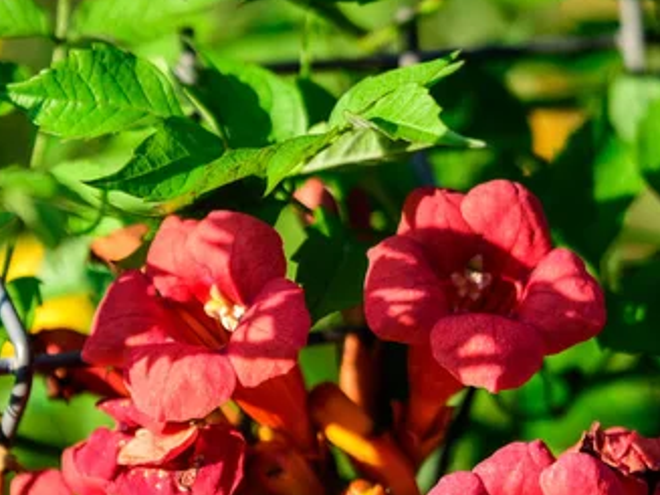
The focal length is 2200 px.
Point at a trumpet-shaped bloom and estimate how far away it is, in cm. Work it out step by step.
Location: (481, 285)
Edge pixels: (372, 249), (602, 326)
Apparent size = √((602 - 372)² + (326 - 249)²) = 243 px
Real size ≈ 5.4 cm
Distance = focal length · real size / apparent size = 2200 · 5.4 / 243 = 48.9 cm
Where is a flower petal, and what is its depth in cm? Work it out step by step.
Location: (487, 350)
Edge pixels: (430, 338), (541, 360)
Apparent size = √((541 - 430)² + (360 - 338)²) = 113 px
Real size ≈ 2.5 cm
Distance = focal length · real size / apparent size = 2200 · 2.5 / 113 = 48.7 cm
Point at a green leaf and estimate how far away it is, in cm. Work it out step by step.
Location: (95, 93)
Edge pixels: (11, 100), (172, 89)
Apparent size = √((172 - 11)² + (100 - 89)²) = 161 px
Real size ≈ 3.6 cm
Distance = focal length · real size / apparent size = 2200 · 3.6 / 161 = 49.2 cm
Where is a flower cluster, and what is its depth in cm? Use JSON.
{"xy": [291, 449], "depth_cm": 53.4}
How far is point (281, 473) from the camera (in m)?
0.531
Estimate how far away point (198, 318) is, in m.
0.522
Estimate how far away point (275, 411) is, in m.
0.529
